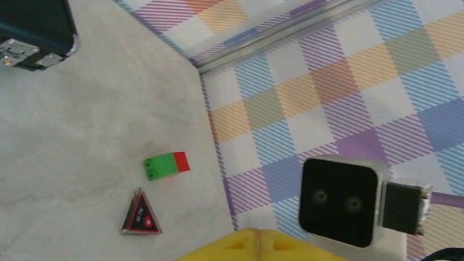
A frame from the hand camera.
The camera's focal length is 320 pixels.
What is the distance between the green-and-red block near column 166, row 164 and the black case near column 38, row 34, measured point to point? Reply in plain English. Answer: Looks like 24.1 centimeters.
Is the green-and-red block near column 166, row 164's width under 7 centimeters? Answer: Yes
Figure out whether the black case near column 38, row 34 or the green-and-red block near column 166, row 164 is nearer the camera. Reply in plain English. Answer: Pretty sure it's the black case.
